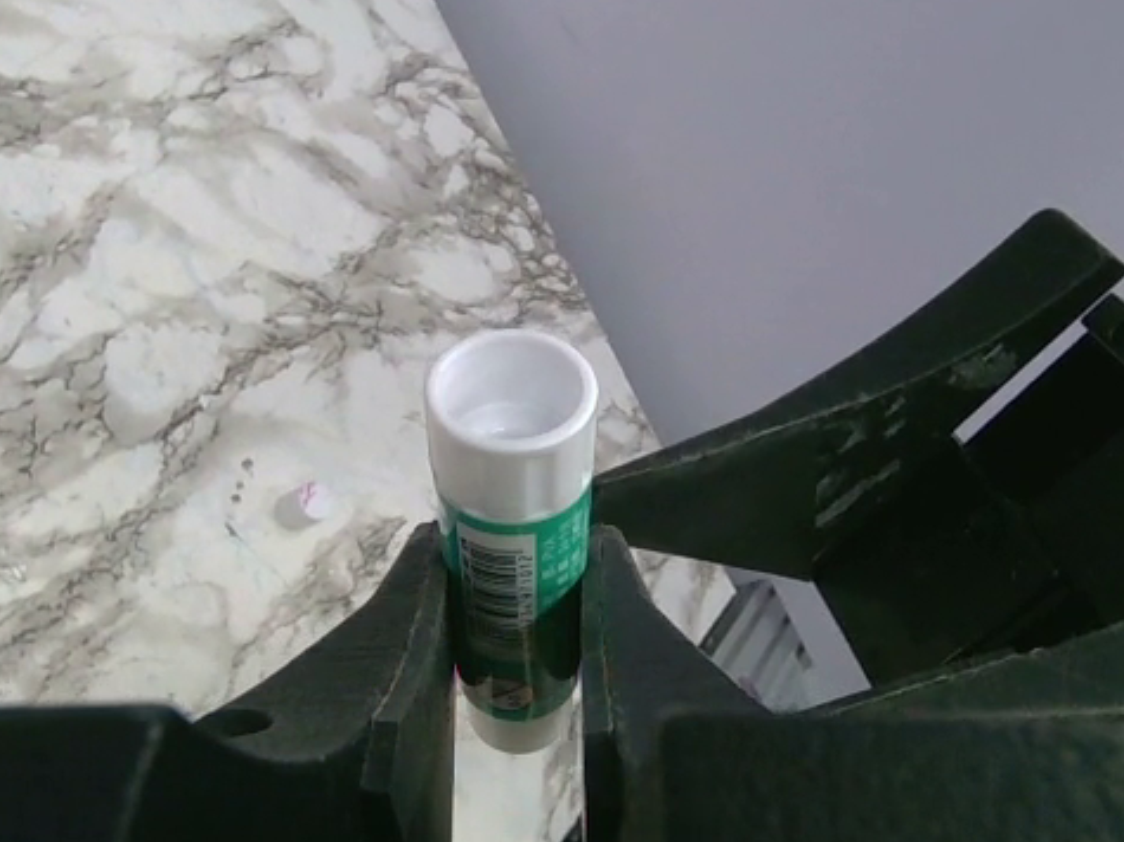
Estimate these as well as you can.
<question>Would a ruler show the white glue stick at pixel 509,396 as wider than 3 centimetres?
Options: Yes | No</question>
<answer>No</answer>
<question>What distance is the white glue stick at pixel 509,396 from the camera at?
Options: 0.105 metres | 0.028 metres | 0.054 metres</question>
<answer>0.105 metres</answer>
